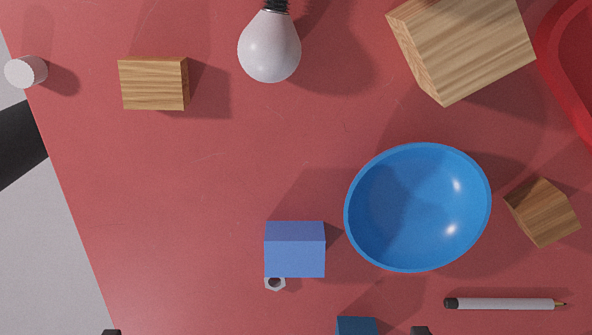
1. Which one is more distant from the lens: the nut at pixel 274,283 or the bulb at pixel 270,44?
nut
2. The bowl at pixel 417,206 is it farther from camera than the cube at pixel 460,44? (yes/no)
Yes
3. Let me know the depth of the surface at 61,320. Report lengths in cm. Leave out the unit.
115.6
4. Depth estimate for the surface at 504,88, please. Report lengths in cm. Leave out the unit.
29.1
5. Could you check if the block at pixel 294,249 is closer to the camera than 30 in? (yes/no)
Yes
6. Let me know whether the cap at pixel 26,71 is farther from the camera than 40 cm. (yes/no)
No
